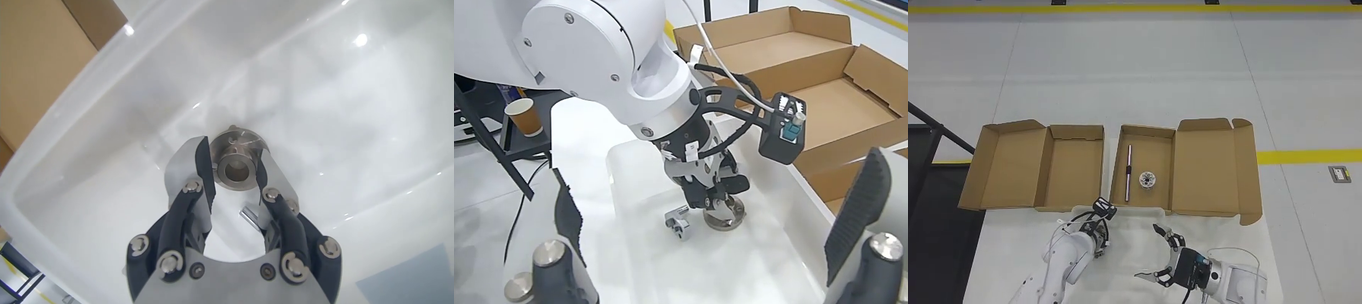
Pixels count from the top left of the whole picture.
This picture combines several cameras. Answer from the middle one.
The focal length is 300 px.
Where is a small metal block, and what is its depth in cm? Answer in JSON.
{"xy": [677, 224], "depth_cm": 36.5}
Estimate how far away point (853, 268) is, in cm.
7.4
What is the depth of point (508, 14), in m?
0.19
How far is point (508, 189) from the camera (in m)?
1.19
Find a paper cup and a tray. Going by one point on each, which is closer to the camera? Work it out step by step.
Paper cup: pixel (521, 119), depth ≈ 83.5 cm
Tray: pixel (721, 289), depth ≈ 31.7 cm
Comparison: 31.7 < 83.5
Closer: tray
